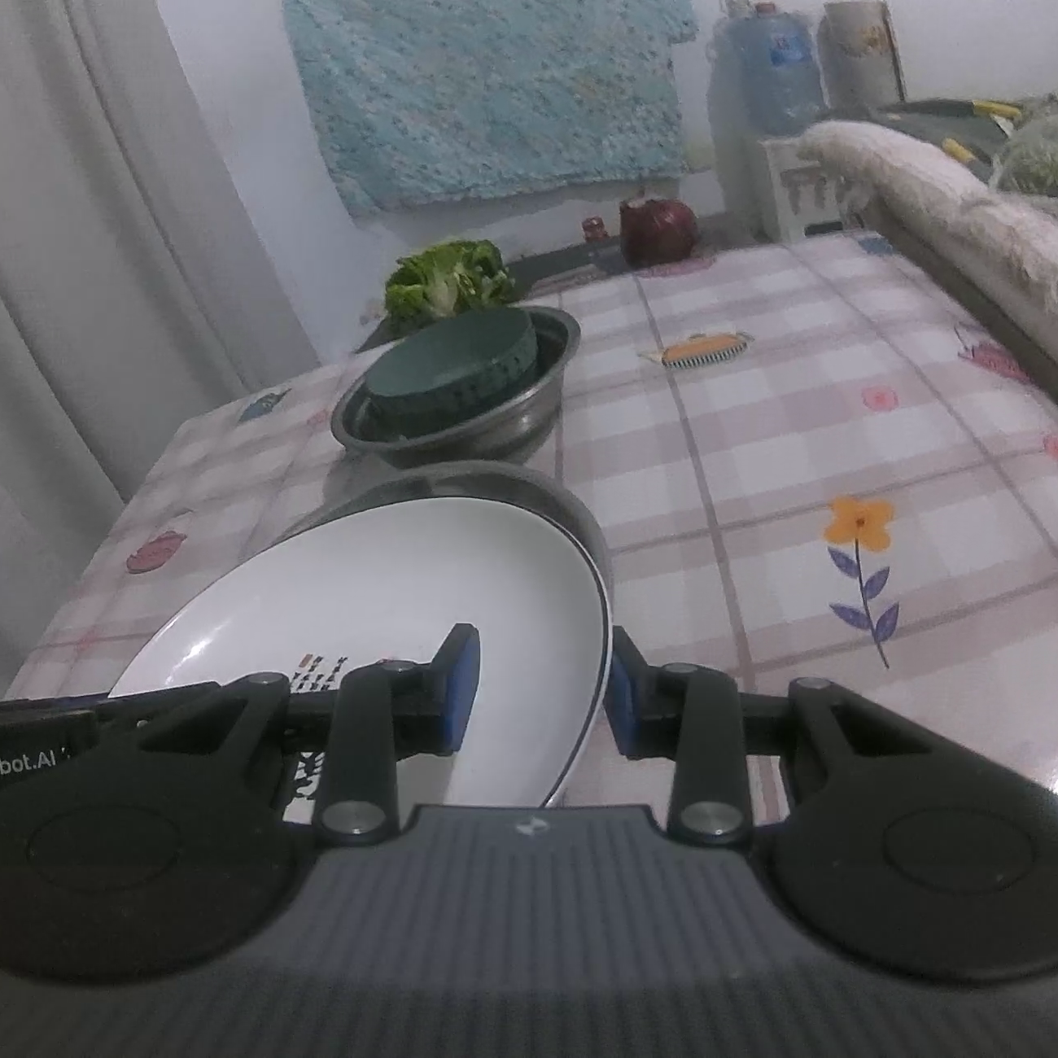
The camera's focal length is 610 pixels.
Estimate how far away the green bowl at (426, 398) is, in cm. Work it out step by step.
Physical size ≈ 10.6 cm
Edge pixels: (373, 406), (535, 333)
Size in pixels = √((535 - 373)² + (406 - 333)²) = 178 px
Depth = focal length · physical size / size in pixels = 610 · 10.6 / 178 = 36.3 cm
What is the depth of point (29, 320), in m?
1.001
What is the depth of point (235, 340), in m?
1.708
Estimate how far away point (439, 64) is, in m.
1.657
